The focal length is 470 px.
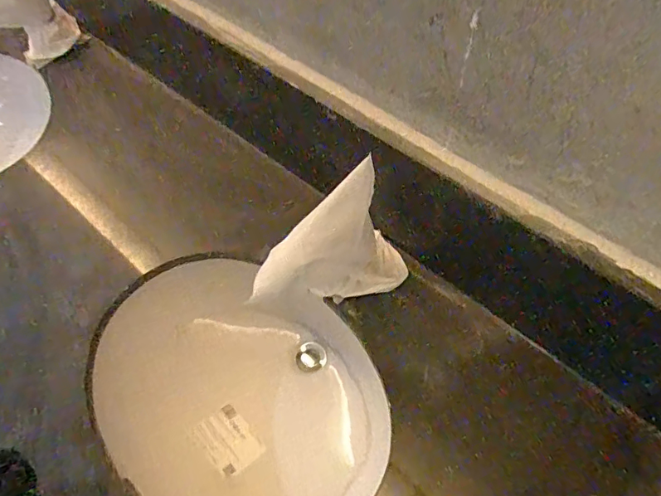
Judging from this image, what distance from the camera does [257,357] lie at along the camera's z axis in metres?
0.810

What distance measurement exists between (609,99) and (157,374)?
664mm

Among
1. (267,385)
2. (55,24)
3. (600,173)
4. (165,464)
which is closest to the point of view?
(600,173)

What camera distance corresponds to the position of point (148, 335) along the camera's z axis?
71.5cm

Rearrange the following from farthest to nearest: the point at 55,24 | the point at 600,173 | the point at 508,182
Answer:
the point at 55,24
the point at 508,182
the point at 600,173

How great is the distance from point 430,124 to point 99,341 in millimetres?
537

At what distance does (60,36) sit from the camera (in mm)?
918

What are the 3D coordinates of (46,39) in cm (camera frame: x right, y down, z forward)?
(-55.4, -40.6, 92.4)

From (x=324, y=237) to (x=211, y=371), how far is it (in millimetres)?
367

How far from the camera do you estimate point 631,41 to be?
33.2cm

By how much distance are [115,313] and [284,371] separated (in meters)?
0.292

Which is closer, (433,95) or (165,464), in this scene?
(433,95)

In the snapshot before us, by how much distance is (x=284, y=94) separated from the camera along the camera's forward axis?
67.1cm

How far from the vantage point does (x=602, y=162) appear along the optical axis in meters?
0.406

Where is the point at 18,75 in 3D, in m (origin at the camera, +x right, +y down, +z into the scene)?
(-0.655, -0.363, 0.997)

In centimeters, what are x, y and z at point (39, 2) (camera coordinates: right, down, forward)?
(-53.2, -44.9, 86.6)

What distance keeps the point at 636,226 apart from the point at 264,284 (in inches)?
14.38

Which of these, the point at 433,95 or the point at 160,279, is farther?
the point at 160,279

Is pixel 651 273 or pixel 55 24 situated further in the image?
pixel 55 24

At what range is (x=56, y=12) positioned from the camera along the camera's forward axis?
886mm

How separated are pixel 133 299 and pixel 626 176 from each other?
63.2cm

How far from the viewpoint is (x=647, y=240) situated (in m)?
0.427

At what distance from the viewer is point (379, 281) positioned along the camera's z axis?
65.5cm
